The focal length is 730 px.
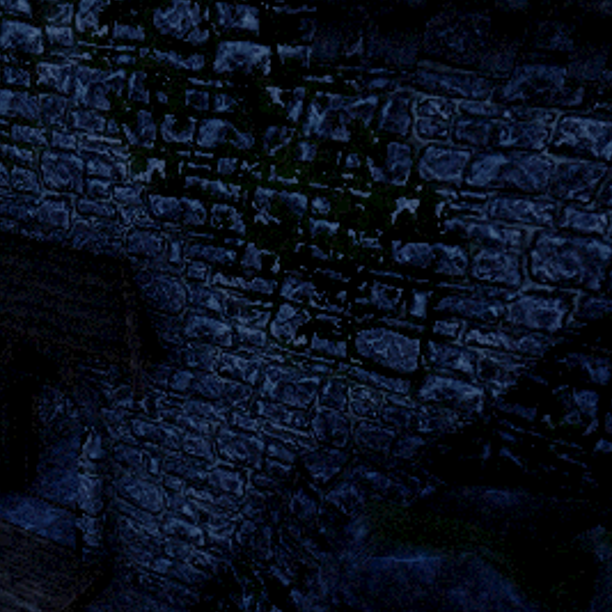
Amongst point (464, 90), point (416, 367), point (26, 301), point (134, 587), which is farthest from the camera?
point (134, 587)

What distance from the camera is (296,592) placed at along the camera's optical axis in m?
10.2

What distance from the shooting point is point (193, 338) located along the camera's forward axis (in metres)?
11.0

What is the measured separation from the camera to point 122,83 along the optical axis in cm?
1062

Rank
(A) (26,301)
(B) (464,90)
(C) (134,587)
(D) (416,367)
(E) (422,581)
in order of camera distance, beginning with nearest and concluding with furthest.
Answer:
(E) (422,581) → (B) (464,90) → (D) (416,367) → (A) (26,301) → (C) (134,587)

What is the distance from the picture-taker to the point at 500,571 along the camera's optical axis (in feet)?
25.2

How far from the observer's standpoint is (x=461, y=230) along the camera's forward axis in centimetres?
952

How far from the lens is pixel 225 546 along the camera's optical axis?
11532 millimetres

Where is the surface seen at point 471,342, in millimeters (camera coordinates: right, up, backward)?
(1964, -538, -9701)

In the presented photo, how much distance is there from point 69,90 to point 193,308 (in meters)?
3.55

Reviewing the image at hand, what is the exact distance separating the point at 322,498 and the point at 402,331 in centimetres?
256

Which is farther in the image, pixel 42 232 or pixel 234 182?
pixel 42 232

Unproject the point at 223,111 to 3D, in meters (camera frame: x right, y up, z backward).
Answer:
(-1.14, 2.44, -10.22)

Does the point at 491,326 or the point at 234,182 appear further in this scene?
the point at 234,182

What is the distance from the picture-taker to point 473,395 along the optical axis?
9.80 m

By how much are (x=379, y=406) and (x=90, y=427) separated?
193 inches

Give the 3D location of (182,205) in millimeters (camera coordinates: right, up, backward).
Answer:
(-1777, 1355, -10659)

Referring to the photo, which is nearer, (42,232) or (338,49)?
(338,49)

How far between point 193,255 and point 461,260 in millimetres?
3612

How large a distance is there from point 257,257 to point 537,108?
3.61 m

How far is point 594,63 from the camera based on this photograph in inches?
340

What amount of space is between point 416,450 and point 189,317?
375 cm

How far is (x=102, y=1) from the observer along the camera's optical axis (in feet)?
34.5
